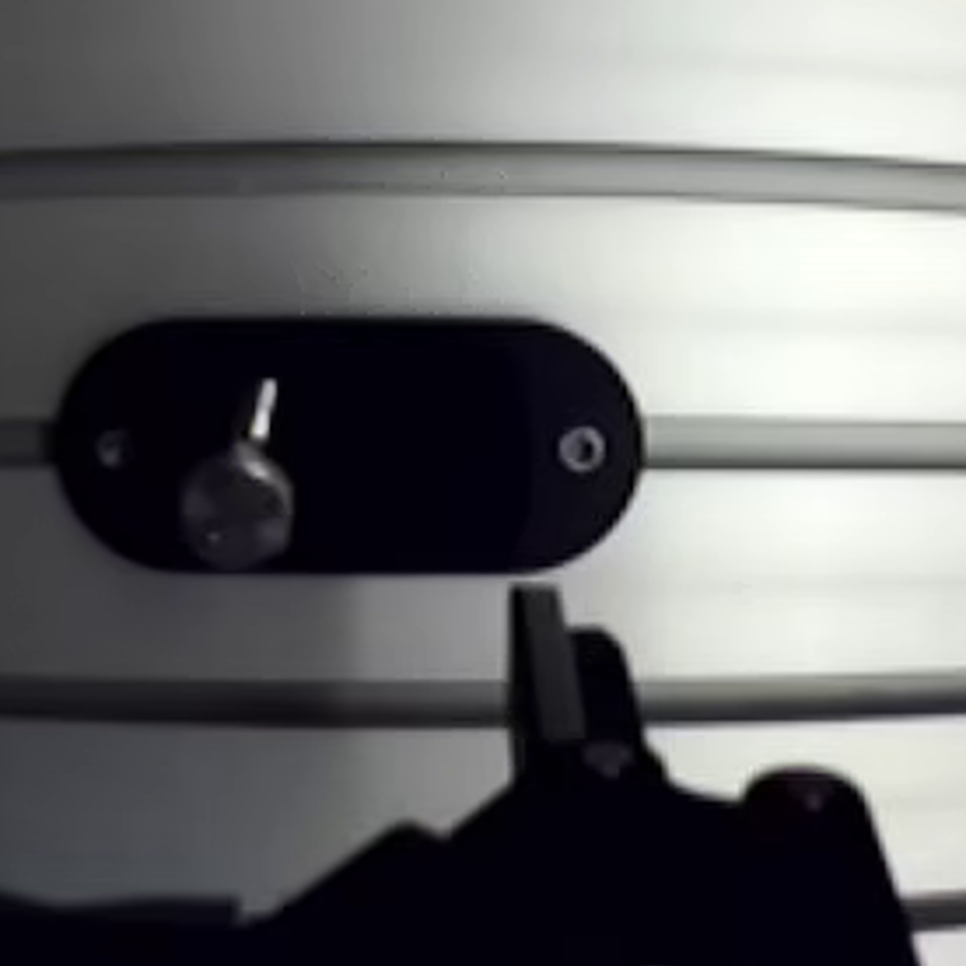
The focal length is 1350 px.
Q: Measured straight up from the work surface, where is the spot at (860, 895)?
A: The spot at (860, 895) is 14.5 centimeters above the work surface.
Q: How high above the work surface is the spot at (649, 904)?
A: Measured up from the work surface, the spot at (649, 904) is at 13.0 centimeters.
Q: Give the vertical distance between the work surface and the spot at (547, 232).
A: The spot at (547, 232) is 0.0 centimeters above the work surface.
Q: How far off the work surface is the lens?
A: The lens's height over the work surface is 24.2 centimeters.
